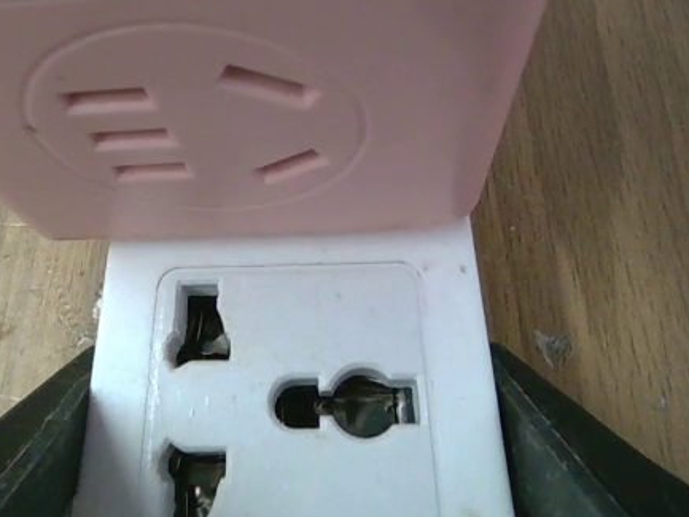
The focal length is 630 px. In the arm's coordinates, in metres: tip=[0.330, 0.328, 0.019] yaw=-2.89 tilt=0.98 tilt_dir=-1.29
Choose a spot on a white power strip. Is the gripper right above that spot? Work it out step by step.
White power strip: pixel (214, 328)
Where the gripper would land: (295, 381)
Offset right in the image ≈ -0.009 m
Offset up in the image ≈ 0.003 m
Image right, in the arm's axes = (cos(yaw), sin(yaw)) = (cos(-2.89), sin(-2.89)) = (-0.969, -0.249)
Image up, in the arm's axes = (-sin(yaw), cos(yaw)) = (0.249, -0.969)
Move = offset right · image right + offset up · image up = -0.009 · (-0.969, -0.249) + 0.003 · (0.249, -0.969) = (0.009, -0.001) m
Target = tip + move = (0.330, 0.328) + (0.009, -0.001) = (0.339, 0.327) m
Length of the move = √(0.009² + (-0.001)²) = 0.009 m
Lined up (within 0.02 m)? 0.009 < 0.02, so yes
